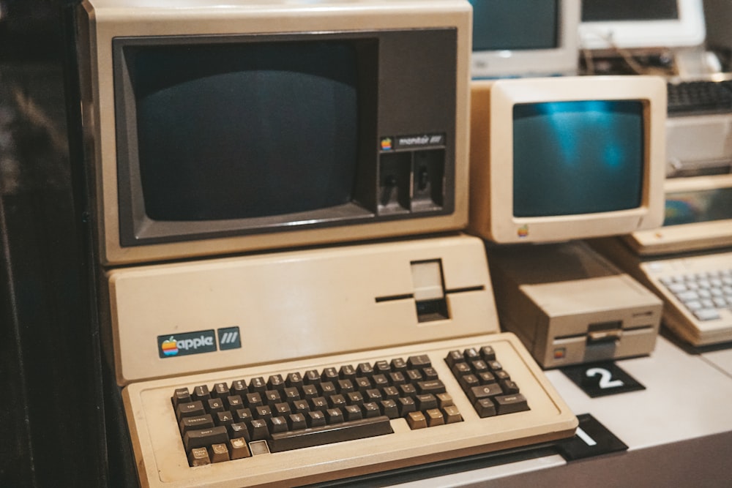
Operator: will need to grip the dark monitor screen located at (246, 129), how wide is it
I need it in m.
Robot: 0.25
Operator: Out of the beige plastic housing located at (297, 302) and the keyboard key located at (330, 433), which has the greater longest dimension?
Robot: beige plastic housing
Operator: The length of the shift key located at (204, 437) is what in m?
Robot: 0.04
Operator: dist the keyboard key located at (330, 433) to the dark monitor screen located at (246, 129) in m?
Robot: 0.36
